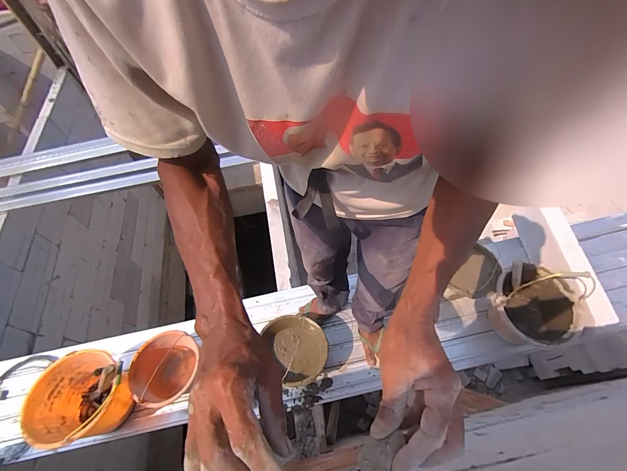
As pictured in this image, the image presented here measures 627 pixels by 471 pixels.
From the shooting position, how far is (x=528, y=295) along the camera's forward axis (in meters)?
1.167

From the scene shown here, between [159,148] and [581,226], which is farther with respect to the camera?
[581,226]

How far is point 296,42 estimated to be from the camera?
0.679 ft

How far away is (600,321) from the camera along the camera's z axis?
1026 mm

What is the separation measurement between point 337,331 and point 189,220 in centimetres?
101.3

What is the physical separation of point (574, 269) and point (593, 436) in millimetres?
821

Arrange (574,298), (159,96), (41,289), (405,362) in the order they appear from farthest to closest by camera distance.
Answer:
(41,289) > (574,298) > (405,362) > (159,96)

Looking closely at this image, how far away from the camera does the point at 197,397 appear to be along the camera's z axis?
0.266 meters

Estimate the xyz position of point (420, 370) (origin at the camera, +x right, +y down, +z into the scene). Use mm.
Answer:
(107, 136, 310)

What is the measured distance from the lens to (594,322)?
3.367ft

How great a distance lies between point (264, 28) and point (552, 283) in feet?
4.377

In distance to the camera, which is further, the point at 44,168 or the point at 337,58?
the point at 44,168

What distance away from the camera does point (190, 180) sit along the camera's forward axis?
0.389 m

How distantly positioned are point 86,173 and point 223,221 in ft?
8.032

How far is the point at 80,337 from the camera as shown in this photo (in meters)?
2.108

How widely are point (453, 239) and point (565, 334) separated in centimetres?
99.1

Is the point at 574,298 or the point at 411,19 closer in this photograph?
the point at 411,19

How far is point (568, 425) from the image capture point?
1.421 meters

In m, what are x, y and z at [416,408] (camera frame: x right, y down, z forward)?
(0.116, 0.195, 0.349)

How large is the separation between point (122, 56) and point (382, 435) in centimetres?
40.9

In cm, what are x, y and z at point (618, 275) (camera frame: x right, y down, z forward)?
(129.6, 17.1, 130.8)

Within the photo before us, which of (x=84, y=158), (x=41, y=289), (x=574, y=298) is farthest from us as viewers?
(x=84, y=158)

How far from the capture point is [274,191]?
1.735 m
